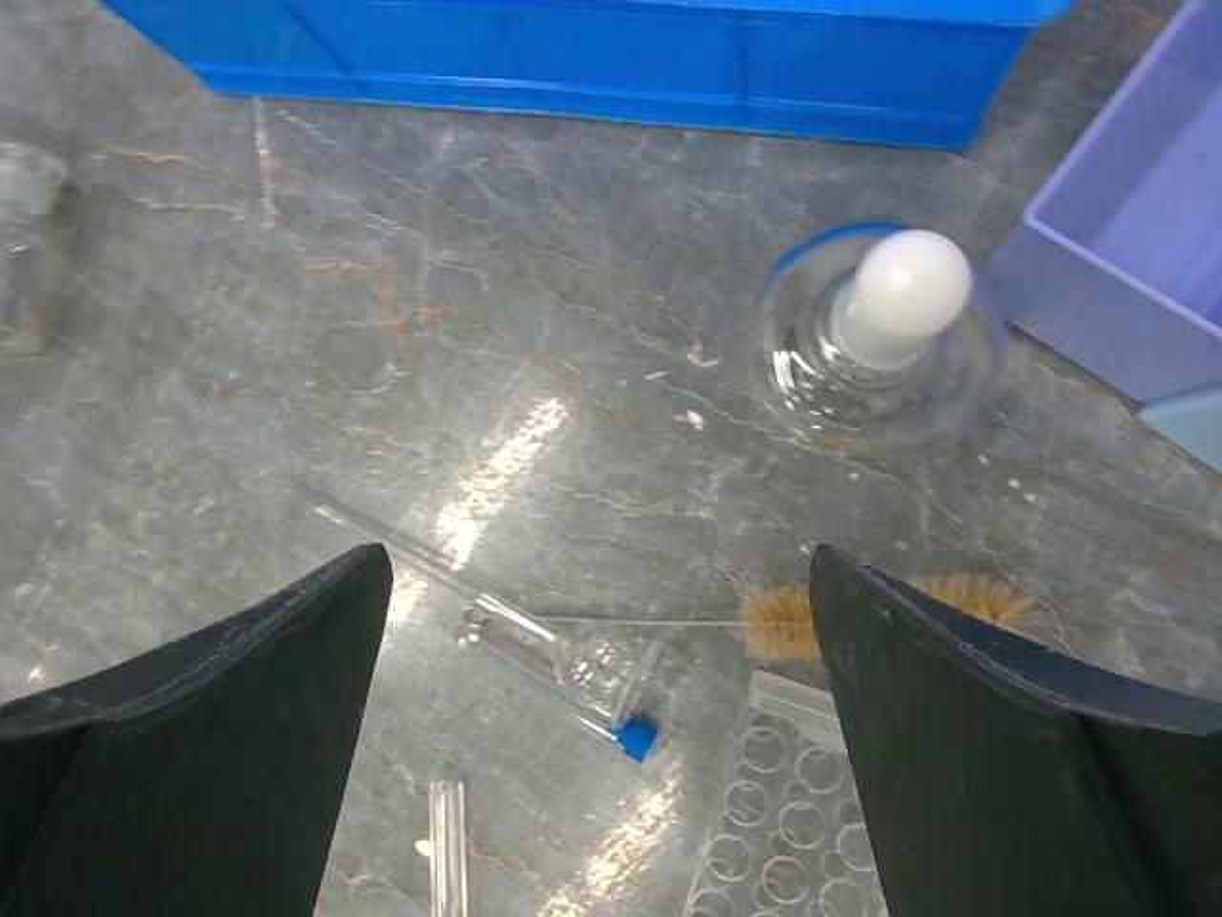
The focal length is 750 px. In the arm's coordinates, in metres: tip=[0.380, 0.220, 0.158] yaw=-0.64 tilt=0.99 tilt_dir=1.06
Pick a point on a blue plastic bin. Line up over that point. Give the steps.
Blue plastic bin: at (888, 71)
Going straight down, the gripper lands at: (671, 555)
Offset right in the picture ≈ 0.078 m
Offset up in the picture ≈ 0.154 m
Picture right, in the arm's axes = (cos(yaw), sin(yaw)) = (cos(-0.64), sin(-0.64)) = (0.802, -0.597)
Picture up, in the arm's axes = (-sin(yaw), cos(yaw)) = (0.597, 0.802)
Move = offset right × picture right + offset up × picture up = 0.078 × (0.802, -0.597) + 0.154 × (0.597, 0.802) = (0.154, 0.077) m
Goal = tip + move = (0.380, 0.220) + (0.154, 0.077) = (0.534, 0.297) m
Distance to move = √(0.154² + 0.077²) = 0.172 m
Already lined up (within 0.02 m)? 0.172 ≥ 0.02, so no
